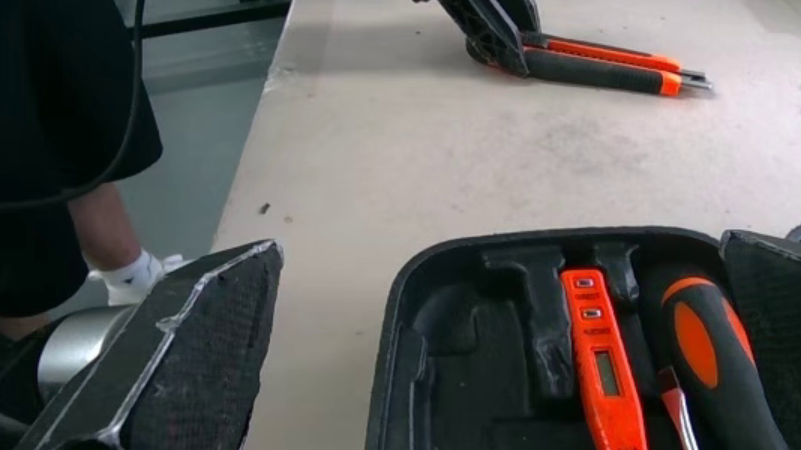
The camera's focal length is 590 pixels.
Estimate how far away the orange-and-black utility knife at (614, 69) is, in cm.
34.0
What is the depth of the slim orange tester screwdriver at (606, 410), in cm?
19.0
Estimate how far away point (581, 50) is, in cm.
34.9
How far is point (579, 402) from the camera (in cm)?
19.3
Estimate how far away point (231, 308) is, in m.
0.081
